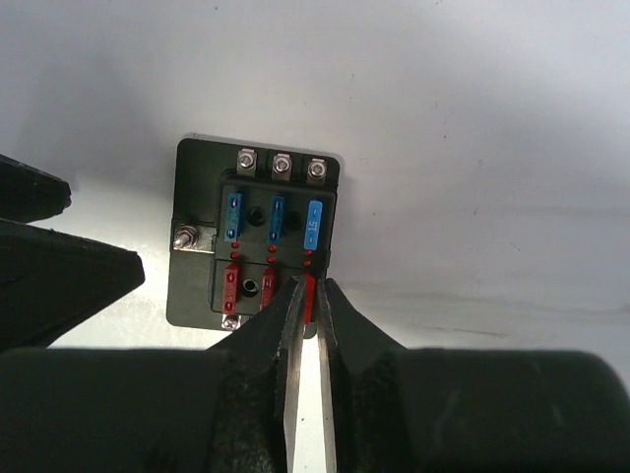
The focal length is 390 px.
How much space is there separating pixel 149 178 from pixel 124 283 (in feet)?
0.210

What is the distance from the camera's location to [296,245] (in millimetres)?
162

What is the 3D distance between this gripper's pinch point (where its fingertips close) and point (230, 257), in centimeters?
3.6

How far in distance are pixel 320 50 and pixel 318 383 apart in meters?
0.155

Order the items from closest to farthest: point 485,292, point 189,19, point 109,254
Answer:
point 109,254
point 189,19
point 485,292

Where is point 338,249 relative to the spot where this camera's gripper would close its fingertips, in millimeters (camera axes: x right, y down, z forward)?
(15, -13, 32)

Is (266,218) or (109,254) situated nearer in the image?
(109,254)

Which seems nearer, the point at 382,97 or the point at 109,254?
the point at 109,254

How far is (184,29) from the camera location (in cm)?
16.0

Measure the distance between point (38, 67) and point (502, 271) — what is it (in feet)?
0.741

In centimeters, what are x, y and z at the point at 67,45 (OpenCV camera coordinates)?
(-10.4, -8.0, 15.9)

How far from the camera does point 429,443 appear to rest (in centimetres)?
3.3

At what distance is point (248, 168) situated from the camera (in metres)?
0.165

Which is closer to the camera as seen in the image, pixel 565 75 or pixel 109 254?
pixel 109 254

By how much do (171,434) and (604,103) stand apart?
8.52 inches

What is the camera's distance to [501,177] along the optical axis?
7.02 inches

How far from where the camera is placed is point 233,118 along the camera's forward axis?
0.168m

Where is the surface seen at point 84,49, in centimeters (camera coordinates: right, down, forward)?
(-9.8, -7.9, 16.0)

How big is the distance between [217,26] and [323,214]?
0.090m

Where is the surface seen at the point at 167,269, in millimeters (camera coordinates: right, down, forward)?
(-70, 14, 179)

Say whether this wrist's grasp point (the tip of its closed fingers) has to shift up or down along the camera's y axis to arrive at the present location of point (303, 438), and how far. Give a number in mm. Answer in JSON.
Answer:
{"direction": "down", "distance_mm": 85}

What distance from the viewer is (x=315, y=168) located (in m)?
0.168

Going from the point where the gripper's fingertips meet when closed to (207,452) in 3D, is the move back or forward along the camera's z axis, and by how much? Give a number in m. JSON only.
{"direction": "back", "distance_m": 0.111}

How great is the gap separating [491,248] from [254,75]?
5.31 inches

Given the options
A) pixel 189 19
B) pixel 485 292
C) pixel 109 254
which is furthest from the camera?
pixel 485 292

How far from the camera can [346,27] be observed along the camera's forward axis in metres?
0.163

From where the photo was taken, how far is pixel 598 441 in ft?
0.096
